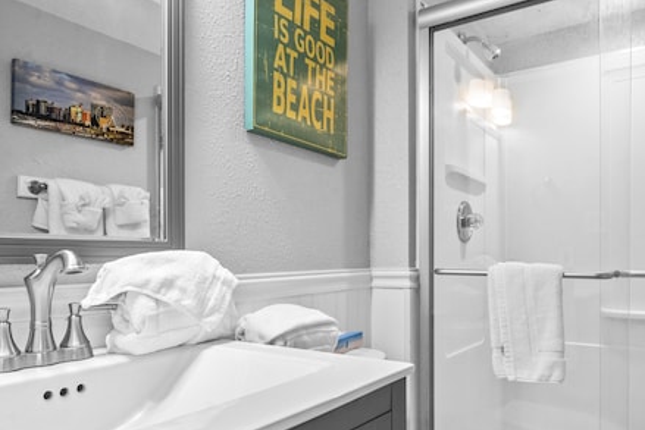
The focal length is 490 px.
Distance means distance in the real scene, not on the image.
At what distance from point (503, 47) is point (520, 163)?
39cm

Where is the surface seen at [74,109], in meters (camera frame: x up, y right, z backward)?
(0.19, -0.45, -0.95)

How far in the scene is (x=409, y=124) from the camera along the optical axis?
5.84 ft

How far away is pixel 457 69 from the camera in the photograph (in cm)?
173

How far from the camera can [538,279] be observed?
1.49 meters

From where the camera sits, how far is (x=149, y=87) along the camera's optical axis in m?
1.08

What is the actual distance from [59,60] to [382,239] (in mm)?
1160

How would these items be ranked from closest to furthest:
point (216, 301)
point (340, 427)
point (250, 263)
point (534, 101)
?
point (340, 427)
point (216, 301)
point (250, 263)
point (534, 101)

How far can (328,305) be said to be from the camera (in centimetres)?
156

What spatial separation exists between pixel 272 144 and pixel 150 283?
0.62 metres

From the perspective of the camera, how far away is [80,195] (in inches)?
37.5

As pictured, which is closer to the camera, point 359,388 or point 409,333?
point 359,388

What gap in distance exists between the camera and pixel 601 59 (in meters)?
1.45

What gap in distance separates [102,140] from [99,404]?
0.49m

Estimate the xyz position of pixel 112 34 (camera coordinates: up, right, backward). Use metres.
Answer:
(0.35, -0.41, -1.04)

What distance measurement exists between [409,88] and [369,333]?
2.98ft

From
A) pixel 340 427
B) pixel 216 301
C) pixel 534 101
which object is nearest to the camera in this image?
pixel 340 427

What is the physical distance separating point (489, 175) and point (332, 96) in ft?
1.91

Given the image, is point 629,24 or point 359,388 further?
point 629,24

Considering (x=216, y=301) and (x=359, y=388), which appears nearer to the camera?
(x=359, y=388)

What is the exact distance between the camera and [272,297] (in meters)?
1.32

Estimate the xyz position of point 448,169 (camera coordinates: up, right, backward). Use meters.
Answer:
(0.16, 0.45, -1.73)

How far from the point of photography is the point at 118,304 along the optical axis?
2.99 feet
